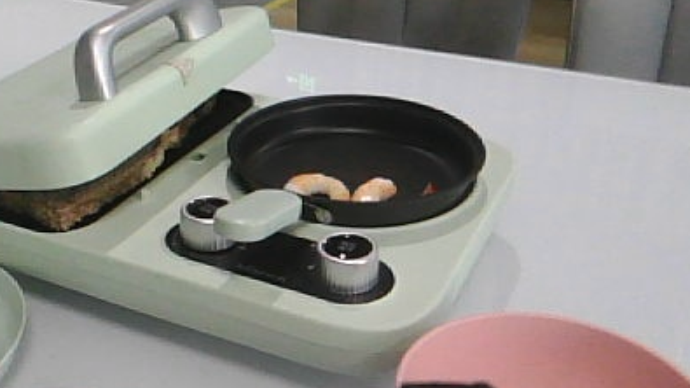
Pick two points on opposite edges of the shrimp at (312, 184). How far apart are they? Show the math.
True span ≈ 3.7 cm
Endpoints: (288, 180), (346, 190)
Span in pixels = √((346 − 288)² + (190 − 180)²) = 59 px
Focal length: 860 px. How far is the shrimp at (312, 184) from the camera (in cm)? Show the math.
Depth = focal length × true span / span in pixels = 860 × 3.7 / 59 = 53.9 cm
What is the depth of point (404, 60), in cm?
91.7
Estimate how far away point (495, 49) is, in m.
1.695
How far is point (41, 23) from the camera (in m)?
1.063
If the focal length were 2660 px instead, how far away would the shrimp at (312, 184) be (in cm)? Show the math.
Depth = focal length × true span / span in pixels = 2660 × 3.7 / 59 = 166.8 cm
